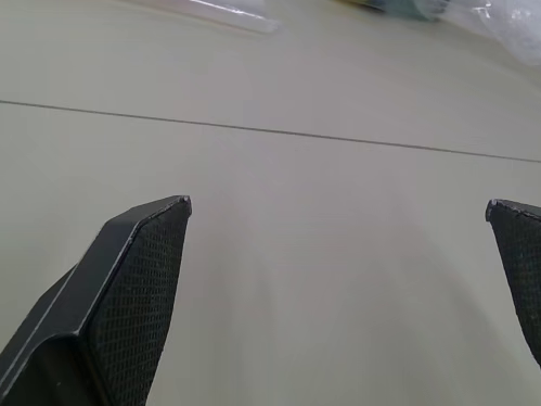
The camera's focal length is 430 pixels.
Find the distance between the spot at pixel x=158, y=211 and the camera. (in cm) Roughly is fine. Format: JSON

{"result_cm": 8}

Where along the depth axis is the spot at pixel x=252, y=368, counting from the camera (cm)? Roughly is fine. Format: JSON

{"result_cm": 13}

How much extra depth does the spot at pixel x=220, y=21 have over the spot at pixel x=179, y=252 (cm)? Roughly is fine. Format: JSON

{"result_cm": 24}

Estimate the distance that separates the spot at pixel x=204, y=125 and the spot at pixel x=527, y=313. (in cm) Roughly is fine. Format: JSON

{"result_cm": 19}

